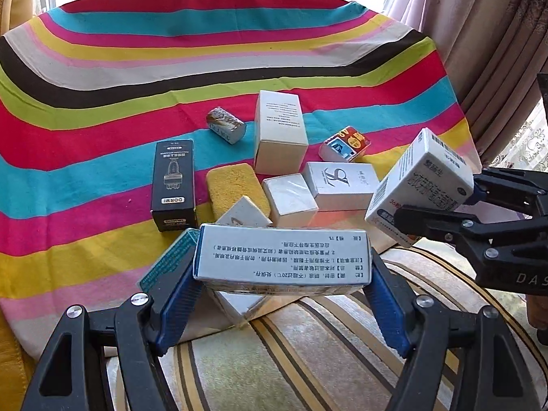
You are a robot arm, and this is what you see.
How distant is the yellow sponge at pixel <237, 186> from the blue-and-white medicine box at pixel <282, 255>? Roughly 13.9cm in a straight line.
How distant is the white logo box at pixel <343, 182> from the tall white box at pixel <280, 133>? Roughly 8.2cm in a straight line.
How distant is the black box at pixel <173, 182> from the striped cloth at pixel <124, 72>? Roughly 29.9cm in a straight line.
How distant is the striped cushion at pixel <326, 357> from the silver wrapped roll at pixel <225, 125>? Roughly 25.4cm in a straight line.
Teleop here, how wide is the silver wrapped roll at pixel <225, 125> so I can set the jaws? Somewhere near 3.0cm.
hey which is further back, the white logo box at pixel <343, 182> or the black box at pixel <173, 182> The white logo box, by depth.
